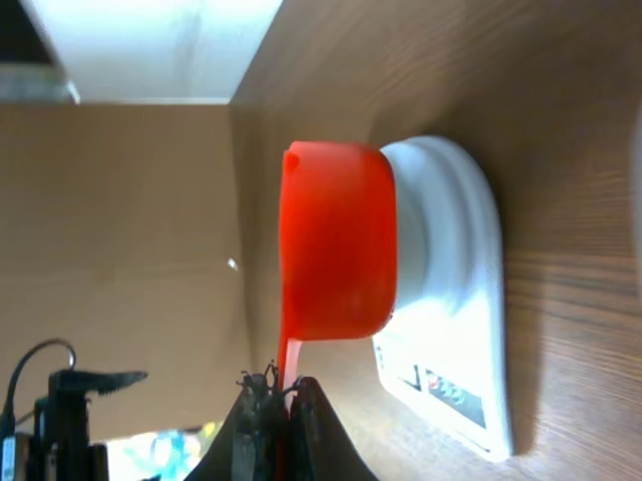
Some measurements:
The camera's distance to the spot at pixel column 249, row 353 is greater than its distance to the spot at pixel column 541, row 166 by 860 millimeters.
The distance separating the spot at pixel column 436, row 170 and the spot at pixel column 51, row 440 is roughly 405 millimeters.
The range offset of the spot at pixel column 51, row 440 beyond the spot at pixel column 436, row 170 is 91 millimeters.
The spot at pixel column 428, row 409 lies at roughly 354 millimeters from the camera.
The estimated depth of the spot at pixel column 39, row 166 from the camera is 966 millimeters.
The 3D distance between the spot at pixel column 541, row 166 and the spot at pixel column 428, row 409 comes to 207 millimeters.
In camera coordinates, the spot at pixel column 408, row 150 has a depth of 308 millimeters.
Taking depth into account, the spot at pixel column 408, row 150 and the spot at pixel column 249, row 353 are 918 millimeters apart.
